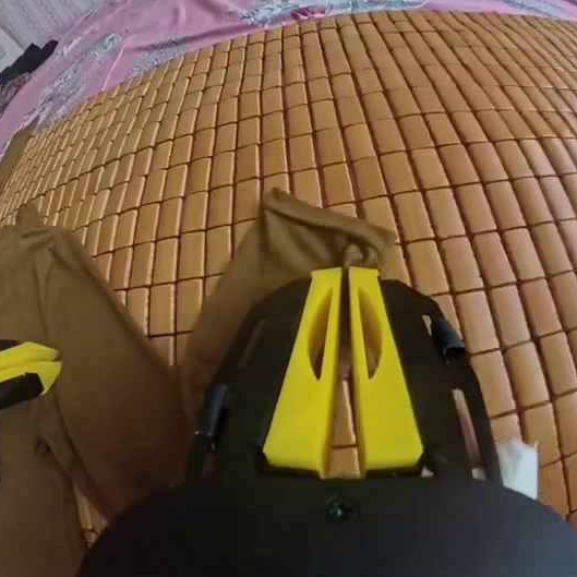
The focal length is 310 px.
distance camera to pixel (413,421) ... 62 mm
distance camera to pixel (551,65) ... 223 mm
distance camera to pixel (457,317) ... 182 mm
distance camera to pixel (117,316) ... 256 mm
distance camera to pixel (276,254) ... 232 mm
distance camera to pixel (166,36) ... 452 mm
